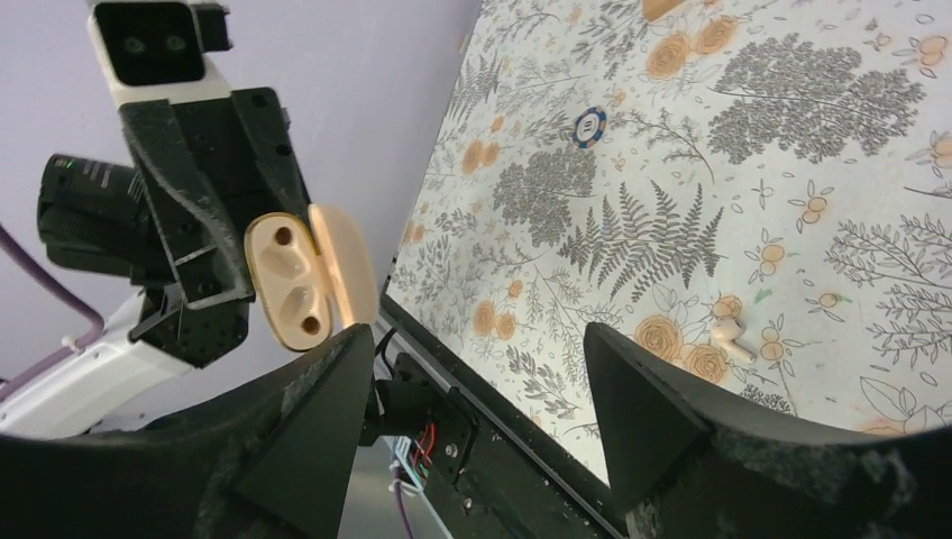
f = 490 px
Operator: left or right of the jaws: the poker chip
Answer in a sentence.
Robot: I'm going with right.
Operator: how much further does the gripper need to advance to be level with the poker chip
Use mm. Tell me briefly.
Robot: 320 mm forward.
